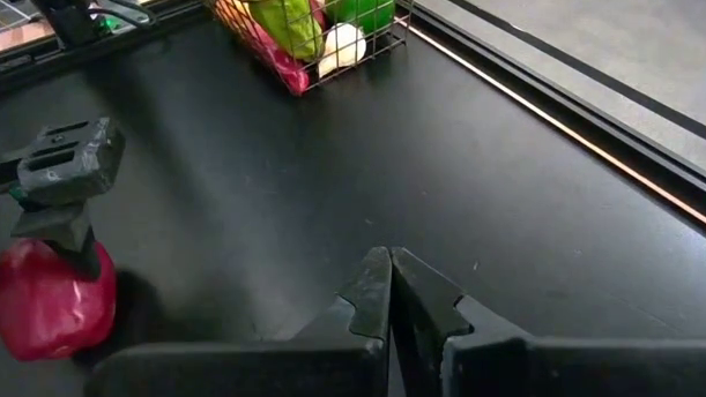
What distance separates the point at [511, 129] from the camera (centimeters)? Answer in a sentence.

The point at [511, 129] has a depth from the camera of 35.9cm.

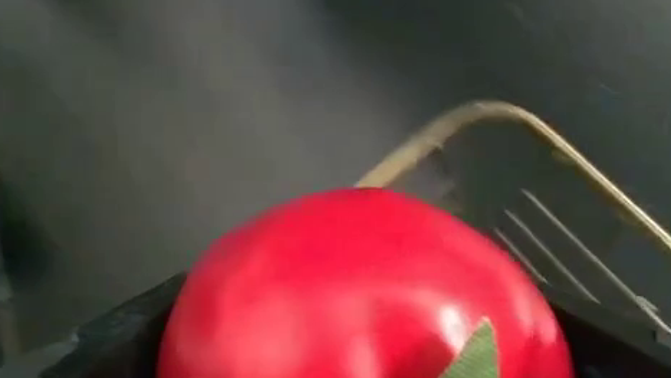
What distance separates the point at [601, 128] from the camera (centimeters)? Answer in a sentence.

The point at [601, 128] has a depth from the camera of 26.0cm.

